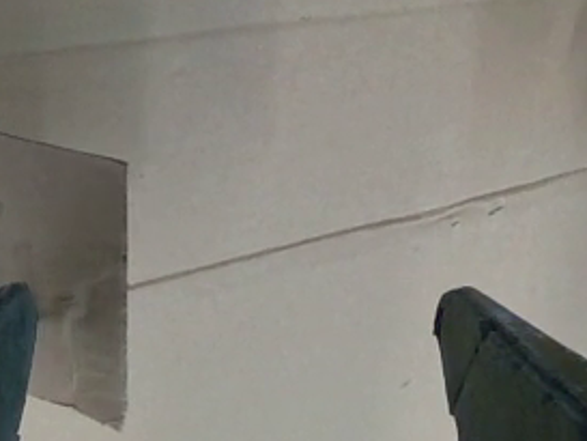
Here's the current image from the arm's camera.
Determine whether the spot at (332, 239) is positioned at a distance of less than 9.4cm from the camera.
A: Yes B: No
B
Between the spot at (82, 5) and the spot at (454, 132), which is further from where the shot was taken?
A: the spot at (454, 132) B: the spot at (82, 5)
A
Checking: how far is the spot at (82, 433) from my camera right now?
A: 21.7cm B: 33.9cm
A
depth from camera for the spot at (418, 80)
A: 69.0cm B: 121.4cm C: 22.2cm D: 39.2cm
C
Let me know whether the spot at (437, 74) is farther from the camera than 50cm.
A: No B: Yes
A
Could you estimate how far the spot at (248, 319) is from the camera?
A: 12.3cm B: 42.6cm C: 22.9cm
C
